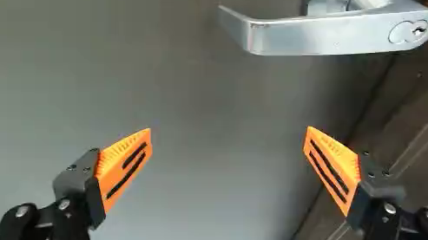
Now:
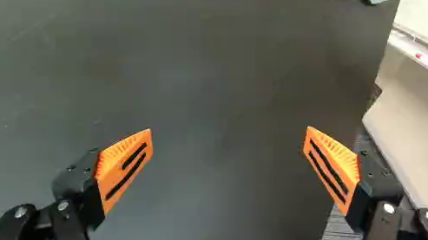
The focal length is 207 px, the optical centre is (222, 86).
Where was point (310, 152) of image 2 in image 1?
on the gripper
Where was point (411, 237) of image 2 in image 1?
on the gripper
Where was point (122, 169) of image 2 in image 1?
on the gripper
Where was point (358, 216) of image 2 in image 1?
on the gripper
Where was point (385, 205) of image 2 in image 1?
on the gripper
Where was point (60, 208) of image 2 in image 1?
on the gripper
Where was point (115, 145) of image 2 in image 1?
on the gripper
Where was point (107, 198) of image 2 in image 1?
on the gripper
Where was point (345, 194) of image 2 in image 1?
on the gripper
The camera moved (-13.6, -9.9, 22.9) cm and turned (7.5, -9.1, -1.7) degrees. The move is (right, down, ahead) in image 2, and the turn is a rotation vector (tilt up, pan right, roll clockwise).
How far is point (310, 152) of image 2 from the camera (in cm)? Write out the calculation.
Match in image 1: it moves with the camera, so can't triangulate
Depth ~ 17.4 cm
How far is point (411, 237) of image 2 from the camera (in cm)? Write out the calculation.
Match in image 1: it moves with the camera, so can't triangulate
Depth ~ 9.9 cm
